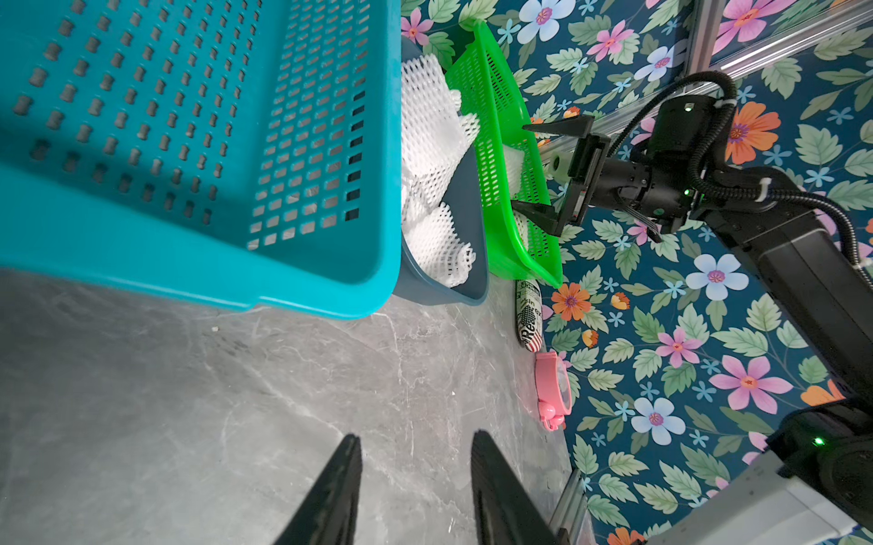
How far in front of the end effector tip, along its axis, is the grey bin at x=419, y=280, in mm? Around 146 mm.
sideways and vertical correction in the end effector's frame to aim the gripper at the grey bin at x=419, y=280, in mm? Left by 2 mm; down by 23 mm.
